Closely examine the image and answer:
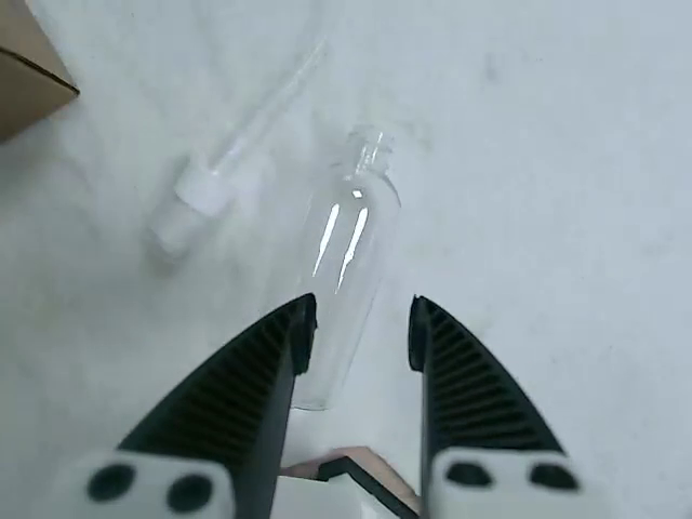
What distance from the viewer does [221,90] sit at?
226 mm

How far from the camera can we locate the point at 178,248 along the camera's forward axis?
22.5cm

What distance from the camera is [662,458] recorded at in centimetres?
23.7

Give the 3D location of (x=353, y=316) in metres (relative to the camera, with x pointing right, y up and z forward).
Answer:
(-0.002, -0.026, 0.228)

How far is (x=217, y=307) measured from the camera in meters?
0.227

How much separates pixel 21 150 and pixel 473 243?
0.694 feet

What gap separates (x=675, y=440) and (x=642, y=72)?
17.7 cm

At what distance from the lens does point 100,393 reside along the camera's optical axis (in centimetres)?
22.4

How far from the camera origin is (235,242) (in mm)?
227

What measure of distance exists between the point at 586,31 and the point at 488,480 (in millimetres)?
227

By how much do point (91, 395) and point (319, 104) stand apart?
6.68 inches

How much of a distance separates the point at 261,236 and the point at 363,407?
9.3 cm

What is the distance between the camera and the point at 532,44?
0.751ft

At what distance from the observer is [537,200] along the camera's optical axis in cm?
22.8

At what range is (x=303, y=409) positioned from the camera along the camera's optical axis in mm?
227

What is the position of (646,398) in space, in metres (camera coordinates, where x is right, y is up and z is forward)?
(0.140, -0.067, 0.237)

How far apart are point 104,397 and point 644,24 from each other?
0.306 meters

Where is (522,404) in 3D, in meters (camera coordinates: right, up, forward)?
(0.032, -0.028, 0.095)
